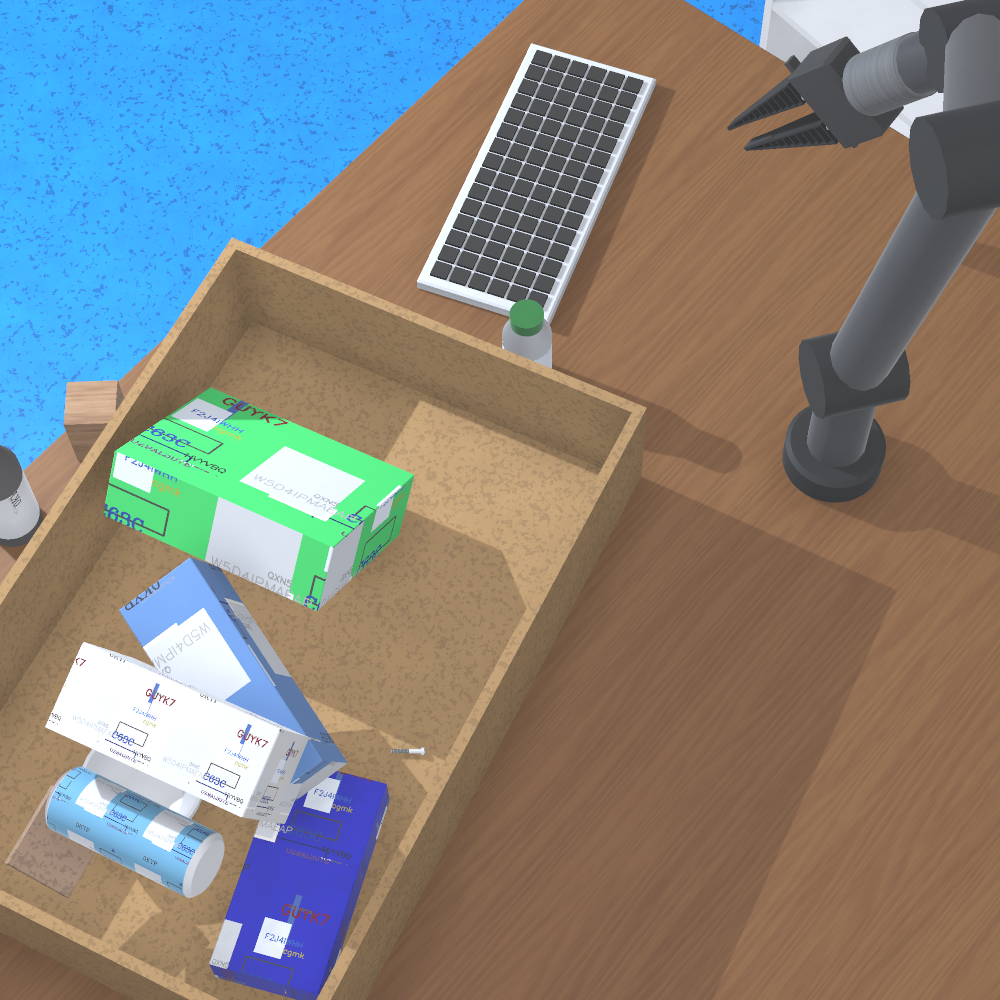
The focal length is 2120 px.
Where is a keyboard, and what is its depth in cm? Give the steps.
Location: (537, 183)
Endpoints: (477, 157), (599, 211)
Size in the image = √((599 − 477)² + (211 − 157)²) = 133 px
Physical size ≈ 13.2 cm
Distance from the camera = focal length × physical size ÷ size in the image = 2120 × 13.2 ÷ 133 = 210.4 cm
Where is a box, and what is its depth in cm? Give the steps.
Location: (258, 496)
Endpoints: (129, 441), (381, 549)
Size in the image = √((381 − 129)² + (549 − 441)²) = 274 px
Physical size ≈ 22.9 cm
Distance from the camera = focal length × physical size ÷ size in the image = 2120 × 22.9 ÷ 274 = 177.2 cm
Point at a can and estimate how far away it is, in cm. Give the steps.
Location: (134, 831)
Endpoints: (52, 790), (216, 871)
Size in the image = √((216 − 52)² + (871 − 790)²) = 183 px
Physical size ≈ 14.0 cm
Distance from the camera = focal length × physical size ÷ size in the image = 2120 × 14.0 ÷ 183 = 162.2 cm
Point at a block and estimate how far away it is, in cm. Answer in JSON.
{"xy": [89, 412], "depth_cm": 184.9}
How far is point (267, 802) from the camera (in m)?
1.595
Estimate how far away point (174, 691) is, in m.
1.588
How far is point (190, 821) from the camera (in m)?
1.607
